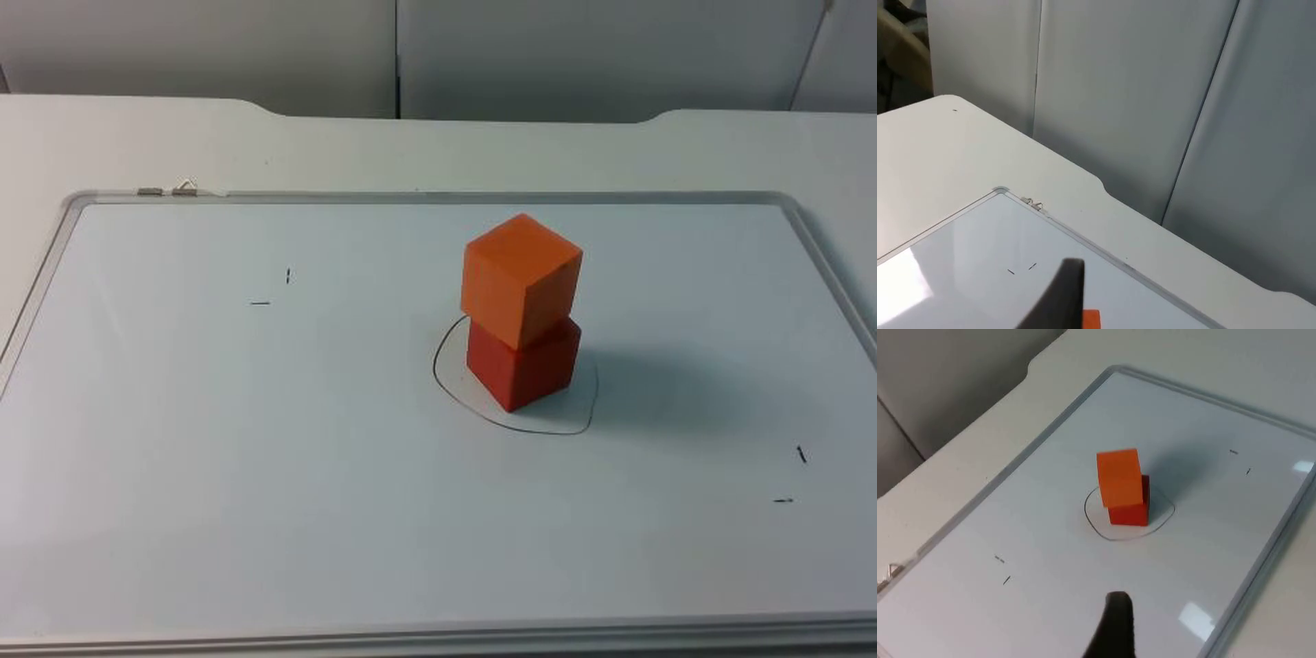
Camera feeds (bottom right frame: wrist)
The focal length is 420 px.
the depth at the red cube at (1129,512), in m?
0.531
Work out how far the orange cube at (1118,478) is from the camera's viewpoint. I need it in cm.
47.9
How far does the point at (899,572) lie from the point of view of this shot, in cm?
57.1
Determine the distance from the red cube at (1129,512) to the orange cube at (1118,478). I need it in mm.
67
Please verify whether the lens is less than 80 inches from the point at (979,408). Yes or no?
yes
